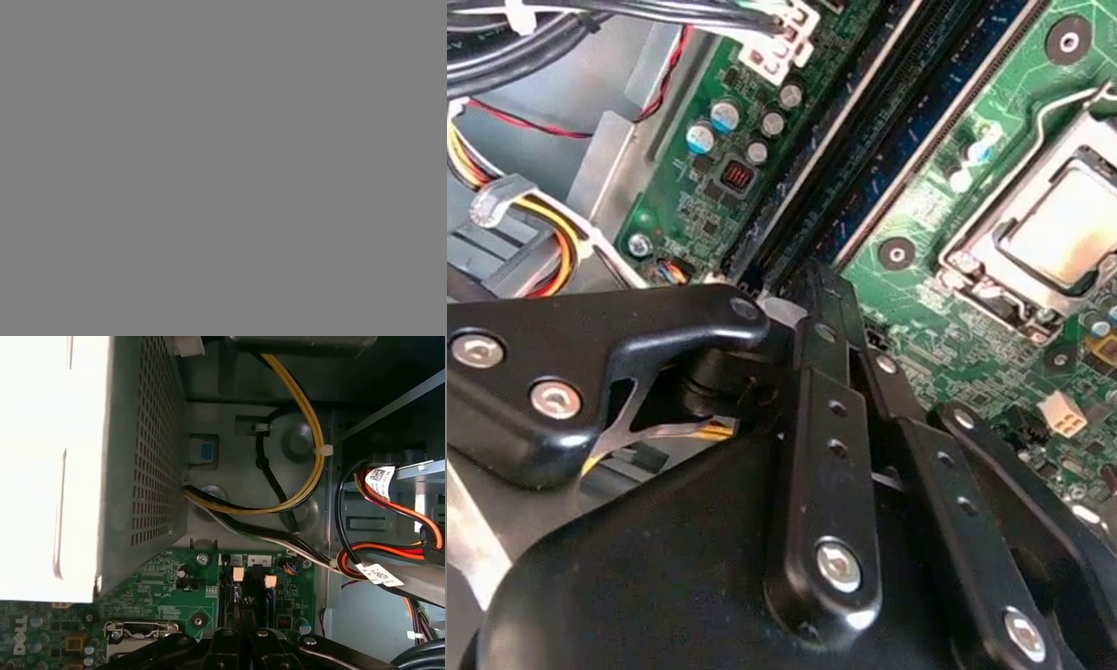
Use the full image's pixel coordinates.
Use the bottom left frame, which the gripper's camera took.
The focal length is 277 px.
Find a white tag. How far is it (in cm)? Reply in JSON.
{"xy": [378, 479], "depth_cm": 14.0}
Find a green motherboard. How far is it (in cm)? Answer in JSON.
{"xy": [160, 580], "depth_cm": 19.2}
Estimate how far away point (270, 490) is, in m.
0.207
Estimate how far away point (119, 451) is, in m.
0.058
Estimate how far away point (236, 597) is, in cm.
18.3
